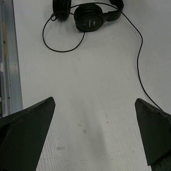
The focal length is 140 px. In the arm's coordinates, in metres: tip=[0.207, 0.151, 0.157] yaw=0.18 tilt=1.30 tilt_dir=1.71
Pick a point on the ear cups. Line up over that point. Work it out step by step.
Ear cups: pixel (88, 17)
Spot straight below the gripper: (87, 122)
Gap right in the picture ~ -0.011 m
Gap up in the picture ~ 0.219 m
Picture right, in the arm's axes = (cos(yaw), sin(yaw)) = (cos(0.18), sin(0.18)) = (0.984, 0.179)
Picture up, in the arm's axes = (-sin(yaw), cos(yaw)) = (-0.179, 0.984)
Move = gap right * picture right + gap up * picture up = -0.011 * (0.984, 0.179) + 0.219 * (-0.179, 0.984) = (-0.050, 0.214) m
Goal = tip + move = (0.207, 0.151) + (-0.050, 0.214) = (0.157, 0.365) m
Length of the move = sqrt((-0.050)**2 + 0.214**2) = 0.220 m
Already lined up (within 0.02 m)? 0.220 >= 0.02, so no
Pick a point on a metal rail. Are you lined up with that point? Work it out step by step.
Metal rail: pixel (6, 69)
Spot straight below the gripper: (87, 122)
Gap right in the picture ~ -0.178 m
Gap up in the picture ~ 0.107 m
Picture right, in the arm's axes = (cos(yaw), sin(yaw)) = (cos(0.18), sin(0.18)) = (0.984, 0.179)
Picture up, in the arm's axes = (-sin(yaw), cos(yaw)) = (-0.179, 0.984)
Move = gap right * picture right + gap up * picture up = -0.178 * (0.984, 0.179) + 0.107 * (-0.179, 0.984) = (-0.194, 0.073) m
Goal = tip + move = (0.207, 0.151) + (-0.194, 0.073) = (0.013, 0.224) m
Length of the move = sqrt((-0.194)**2 + 0.073**2) = 0.207 m
Lined up (within 0.02 m)? 0.207 >= 0.02, so no
